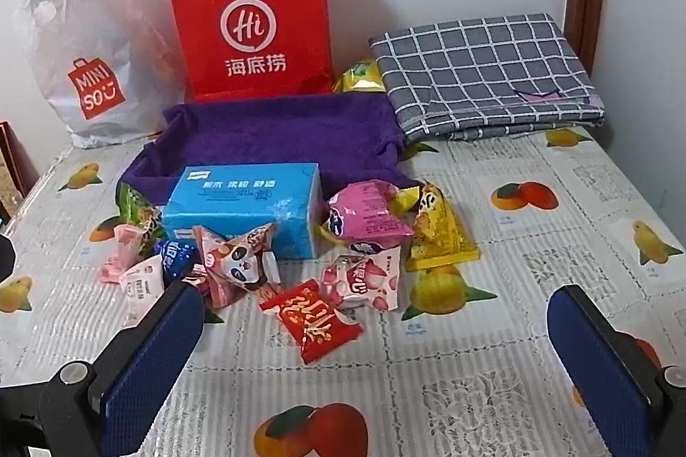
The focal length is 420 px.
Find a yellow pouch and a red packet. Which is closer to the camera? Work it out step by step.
Yellow pouch: at (440, 243), depth ≈ 37.8 cm
Red packet: at (313, 322), depth ≈ 30.9 cm
Compare the depths: 30.9 < 37.8
Answer: red packet
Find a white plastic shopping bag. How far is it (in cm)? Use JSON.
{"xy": [104, 67], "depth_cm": 51.7}
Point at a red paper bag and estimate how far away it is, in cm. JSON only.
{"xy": [250, 7], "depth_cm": 53.7}
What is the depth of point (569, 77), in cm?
62.8
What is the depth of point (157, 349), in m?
0.078
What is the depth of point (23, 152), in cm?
72.8
